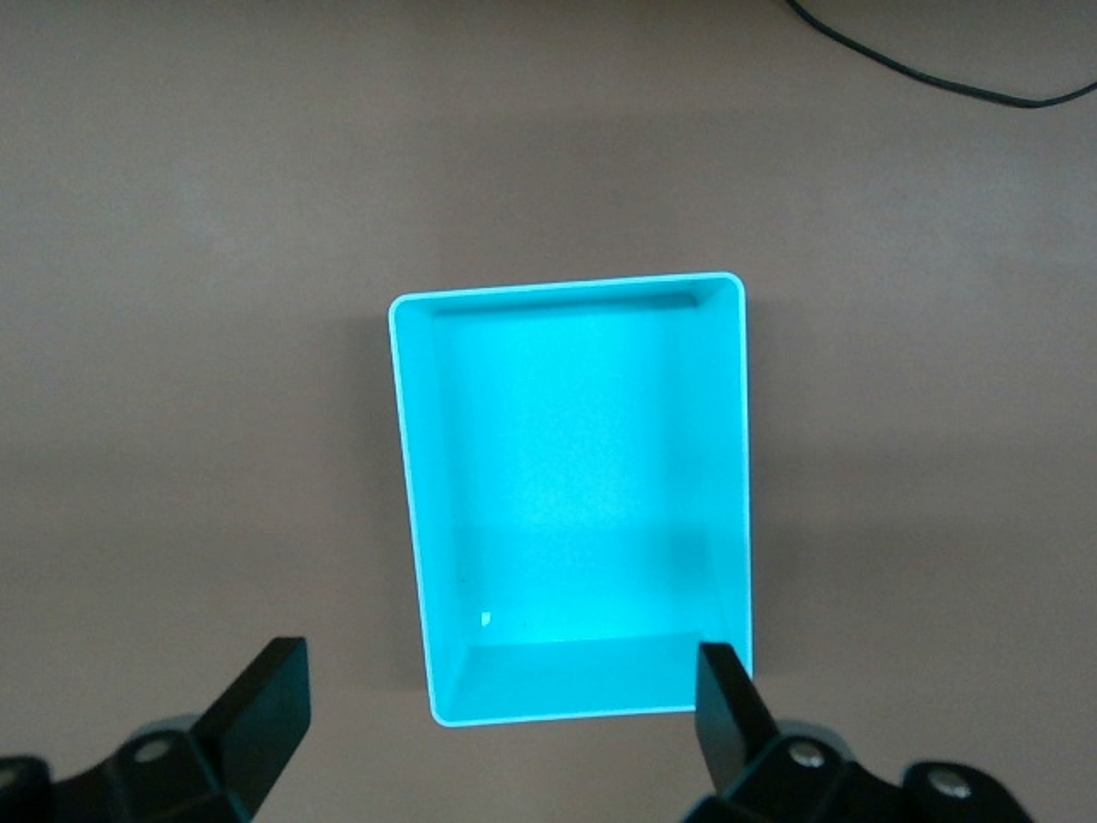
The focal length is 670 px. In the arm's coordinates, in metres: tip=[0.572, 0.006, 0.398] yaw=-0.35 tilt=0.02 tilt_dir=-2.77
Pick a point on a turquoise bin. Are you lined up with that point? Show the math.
Turquoise bin: pixel (573, 412)
Where the gripper would land: (541, 425)
Offset right in the picture ≈ 0.027 m
Offset up in the picture ≈ 0.010 m
Picture right, in the arm's axes = (cos(yaw), sin(yaw)) = (cos(-0.35), sin(-0.35)) = (0.939, -0.343)
Picture up, in the arm's axes = (-sin(yaw), cos(yaw)) = (0.343, 0.939)
Move = offset right × picture right + offset up × picture up = 0.027 × (0.939, -0.343) + 0.010 × (0.343, 0.939) = (0.029, 0.000) m
Target = tip + move = (0.572, 0.006) + (0.029, 0.000) = (0.601, 0.006) m
Length of the move = √(0.029² + 0.000²) = 0.029 m
Lined up (within 0.02 m)? 0.029 ≥ 0.02, so no
